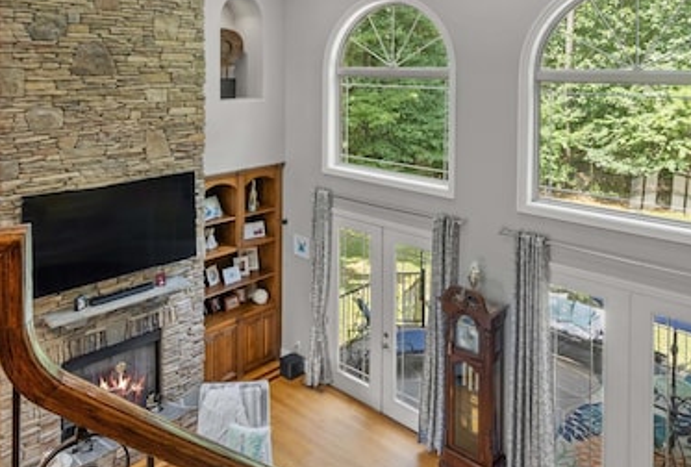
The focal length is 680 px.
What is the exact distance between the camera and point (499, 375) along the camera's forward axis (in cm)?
580

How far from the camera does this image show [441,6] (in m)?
5.86

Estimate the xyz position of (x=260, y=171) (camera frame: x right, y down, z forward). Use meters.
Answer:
(-0.96, -0.71, 7.62)

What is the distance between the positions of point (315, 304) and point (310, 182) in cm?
135

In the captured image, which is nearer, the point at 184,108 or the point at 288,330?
the point at 184,108

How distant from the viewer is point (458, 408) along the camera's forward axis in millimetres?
5980

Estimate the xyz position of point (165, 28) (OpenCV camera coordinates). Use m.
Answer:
(-1.69, -1.93, 6.29)

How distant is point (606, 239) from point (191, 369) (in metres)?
4.22

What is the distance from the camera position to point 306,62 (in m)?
7.29

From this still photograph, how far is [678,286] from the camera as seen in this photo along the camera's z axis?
15.5 ft

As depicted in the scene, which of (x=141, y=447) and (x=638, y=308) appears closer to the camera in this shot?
(x=141, y=447)

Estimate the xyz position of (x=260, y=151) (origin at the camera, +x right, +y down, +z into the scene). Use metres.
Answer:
(-0.95, -0.92, 7.49)

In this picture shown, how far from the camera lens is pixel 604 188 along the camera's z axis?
521cm

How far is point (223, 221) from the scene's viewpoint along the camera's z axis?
24.1ft

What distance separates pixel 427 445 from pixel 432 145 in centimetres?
280

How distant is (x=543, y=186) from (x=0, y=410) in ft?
15.6

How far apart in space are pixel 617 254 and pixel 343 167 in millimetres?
3105

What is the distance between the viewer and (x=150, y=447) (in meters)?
1.10

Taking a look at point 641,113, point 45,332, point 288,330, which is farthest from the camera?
point 288,330

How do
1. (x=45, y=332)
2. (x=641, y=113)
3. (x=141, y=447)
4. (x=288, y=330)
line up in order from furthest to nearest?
1. (x=288, y=330)
2. (x=45, y=332)
3. (x=641, y=113)
4. (x=141, y=447)

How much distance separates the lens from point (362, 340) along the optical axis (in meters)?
7.28

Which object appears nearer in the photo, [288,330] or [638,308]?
[638,308]

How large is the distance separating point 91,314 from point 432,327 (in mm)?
3041
